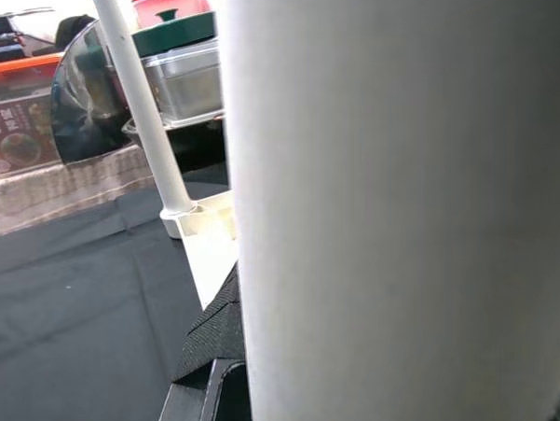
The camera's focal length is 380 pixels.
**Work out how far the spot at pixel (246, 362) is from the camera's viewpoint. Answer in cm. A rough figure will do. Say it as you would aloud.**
Seven centimetres

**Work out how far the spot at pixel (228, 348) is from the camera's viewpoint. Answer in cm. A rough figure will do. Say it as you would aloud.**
Seven centimetres

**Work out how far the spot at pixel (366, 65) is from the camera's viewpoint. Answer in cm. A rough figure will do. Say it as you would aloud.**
Four centimetres

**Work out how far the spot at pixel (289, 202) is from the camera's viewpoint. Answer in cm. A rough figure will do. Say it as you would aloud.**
Five centimetres

